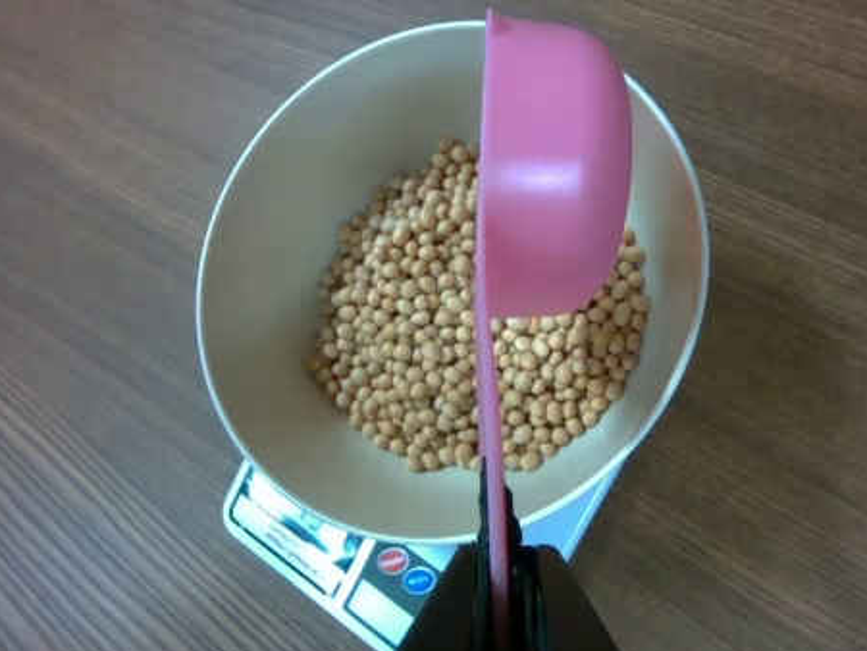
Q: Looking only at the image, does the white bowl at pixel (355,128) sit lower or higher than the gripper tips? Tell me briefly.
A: In the image, the white bowl at pixel (355,128) appears higher than the gripper tips.
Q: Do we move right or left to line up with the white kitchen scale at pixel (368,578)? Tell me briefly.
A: For the white kitchen scale, it's left.
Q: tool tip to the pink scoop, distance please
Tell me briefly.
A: The gap is 0.078 m.
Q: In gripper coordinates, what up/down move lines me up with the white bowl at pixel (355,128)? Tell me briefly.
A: The gripper should go 0.048 m up.
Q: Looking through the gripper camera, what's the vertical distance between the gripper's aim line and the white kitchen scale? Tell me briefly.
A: Should be 0.132 m down.
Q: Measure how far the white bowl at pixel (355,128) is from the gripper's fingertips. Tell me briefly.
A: About 0.193 m from the white bowl.
